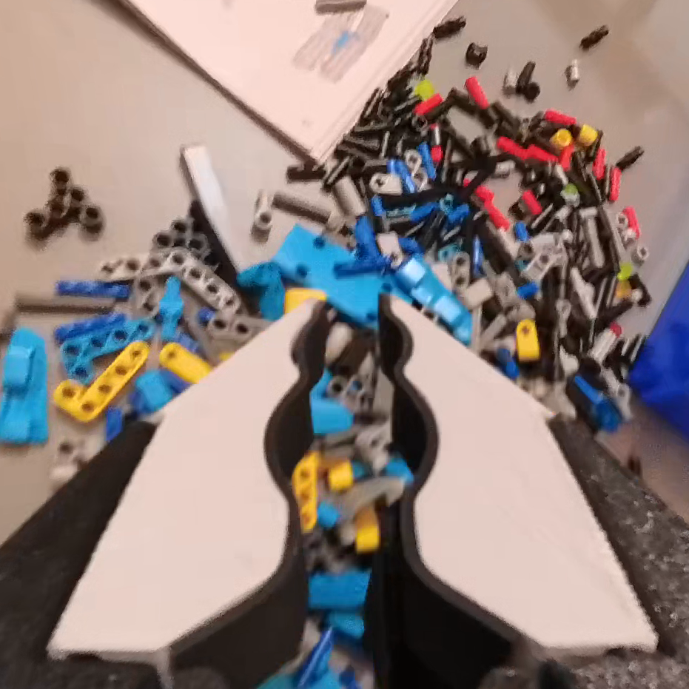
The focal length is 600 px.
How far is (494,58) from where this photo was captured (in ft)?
0.95

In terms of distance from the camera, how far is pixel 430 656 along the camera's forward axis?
7.4 centimetres

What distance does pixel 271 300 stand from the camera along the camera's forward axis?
22.4 cm

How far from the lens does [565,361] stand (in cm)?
26.0

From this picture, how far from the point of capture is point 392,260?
247mm

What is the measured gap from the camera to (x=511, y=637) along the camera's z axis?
6.2 centimetres

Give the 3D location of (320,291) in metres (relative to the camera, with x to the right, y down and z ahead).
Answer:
(-0.009, -0.020, 0.229)

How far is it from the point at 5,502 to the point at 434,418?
167mm

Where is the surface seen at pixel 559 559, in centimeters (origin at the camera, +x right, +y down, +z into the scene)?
(2.6, 2.6, 7.1)

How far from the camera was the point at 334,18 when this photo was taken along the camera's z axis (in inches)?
10.39

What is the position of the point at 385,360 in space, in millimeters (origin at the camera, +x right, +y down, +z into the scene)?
(9, 4, 130)

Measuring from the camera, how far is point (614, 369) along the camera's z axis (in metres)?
0.27

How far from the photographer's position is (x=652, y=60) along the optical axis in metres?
0.32

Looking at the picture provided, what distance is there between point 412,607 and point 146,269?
17.6 cm
